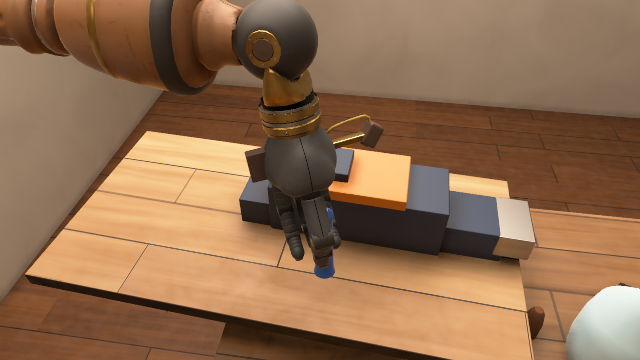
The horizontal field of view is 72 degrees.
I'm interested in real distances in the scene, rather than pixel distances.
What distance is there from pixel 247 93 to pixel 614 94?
204.4 cm

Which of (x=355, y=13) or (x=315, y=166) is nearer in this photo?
(x=315, y=166)

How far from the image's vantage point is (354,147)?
2264 mm

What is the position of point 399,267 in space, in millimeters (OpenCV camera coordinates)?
(116, 128, 650)

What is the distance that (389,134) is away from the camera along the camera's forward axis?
7.708 feet

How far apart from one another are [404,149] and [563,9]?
101.7cm

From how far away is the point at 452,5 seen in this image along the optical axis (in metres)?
2.220

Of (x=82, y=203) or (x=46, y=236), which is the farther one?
(x=82, y=203)

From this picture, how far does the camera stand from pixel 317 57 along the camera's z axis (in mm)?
2508

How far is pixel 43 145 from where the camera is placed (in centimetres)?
171.4

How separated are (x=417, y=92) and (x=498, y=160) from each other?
638 millimetres

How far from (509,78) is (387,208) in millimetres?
2128

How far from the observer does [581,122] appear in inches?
96.41

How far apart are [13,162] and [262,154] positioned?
1.531 metres

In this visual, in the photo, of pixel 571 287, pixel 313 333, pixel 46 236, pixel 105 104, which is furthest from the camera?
pixel 105 104

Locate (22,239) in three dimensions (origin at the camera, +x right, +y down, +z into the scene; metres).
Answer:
(-1.108, 0.222, 1.655)

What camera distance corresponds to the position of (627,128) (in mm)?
2410

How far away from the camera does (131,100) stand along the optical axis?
231.1cm

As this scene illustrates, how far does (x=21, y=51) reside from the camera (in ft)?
5.125

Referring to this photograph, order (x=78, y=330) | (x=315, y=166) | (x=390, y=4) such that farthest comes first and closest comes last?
1. (x=390, y=4)
2. (x=78, y=330)
3. (x=315, y=166)

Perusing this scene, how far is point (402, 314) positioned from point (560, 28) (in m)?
2.173

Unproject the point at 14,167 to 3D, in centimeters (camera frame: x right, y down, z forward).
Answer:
(-108.9, -4.5, 158.3)

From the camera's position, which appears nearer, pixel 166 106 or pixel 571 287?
pixel 571 287
